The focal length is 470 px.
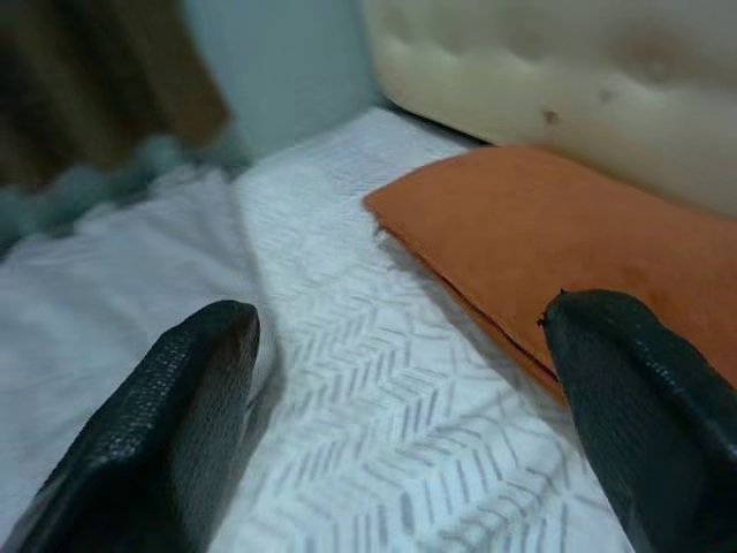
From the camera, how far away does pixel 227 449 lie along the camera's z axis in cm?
8.4

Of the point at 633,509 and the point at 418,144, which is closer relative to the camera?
the point at 633,509

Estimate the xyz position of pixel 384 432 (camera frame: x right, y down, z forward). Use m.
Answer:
(0.008, 0.131, 0.393)

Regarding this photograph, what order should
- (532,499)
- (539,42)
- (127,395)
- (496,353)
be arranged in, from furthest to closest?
(539,42)
(496,353)
(532,499)
(127,395)

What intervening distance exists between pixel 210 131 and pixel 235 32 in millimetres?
191

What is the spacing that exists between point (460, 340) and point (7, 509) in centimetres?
43.0

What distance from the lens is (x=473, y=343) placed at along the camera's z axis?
44.1 cm

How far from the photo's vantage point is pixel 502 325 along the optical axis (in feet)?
1.184

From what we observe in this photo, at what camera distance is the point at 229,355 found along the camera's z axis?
85 millimetres

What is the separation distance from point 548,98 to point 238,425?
57.4 centimetres

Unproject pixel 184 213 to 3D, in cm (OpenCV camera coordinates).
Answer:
(-31.6, -10.3, 77.7)

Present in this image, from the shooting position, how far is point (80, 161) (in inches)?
31.83

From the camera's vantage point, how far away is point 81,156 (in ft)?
2.583

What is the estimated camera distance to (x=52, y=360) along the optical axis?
1.830 ft

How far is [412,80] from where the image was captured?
0.831 m

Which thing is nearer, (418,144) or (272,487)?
(272,487)

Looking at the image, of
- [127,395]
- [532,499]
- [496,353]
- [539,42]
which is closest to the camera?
[127,395]

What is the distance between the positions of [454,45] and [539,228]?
419 mm

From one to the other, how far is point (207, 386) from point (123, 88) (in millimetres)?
880

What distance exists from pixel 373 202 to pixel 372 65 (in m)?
0.516

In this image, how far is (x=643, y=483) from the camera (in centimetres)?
7.1

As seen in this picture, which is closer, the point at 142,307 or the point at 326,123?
the point at 142,307

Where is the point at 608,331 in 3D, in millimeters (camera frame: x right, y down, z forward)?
(39, 9, 77)
